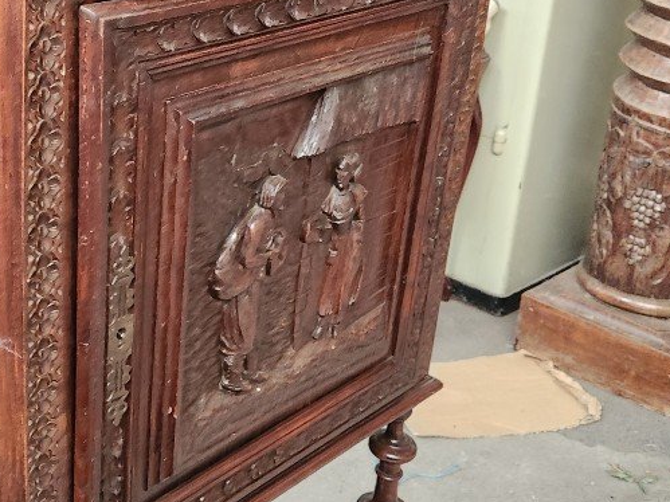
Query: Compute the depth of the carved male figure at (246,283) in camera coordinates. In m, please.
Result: Estimated at 1.250 m.
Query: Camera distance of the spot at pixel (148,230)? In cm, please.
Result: Its depth is about 113.5 cm.
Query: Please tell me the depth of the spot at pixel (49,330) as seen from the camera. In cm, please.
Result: 109.4 cm from the camera.
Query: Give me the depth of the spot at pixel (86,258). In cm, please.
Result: I'd say 109.1 cm.
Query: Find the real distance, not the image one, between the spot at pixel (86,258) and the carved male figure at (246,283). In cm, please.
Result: My estimate is 21.0 cm.
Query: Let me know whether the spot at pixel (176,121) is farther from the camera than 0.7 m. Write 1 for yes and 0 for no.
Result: 1
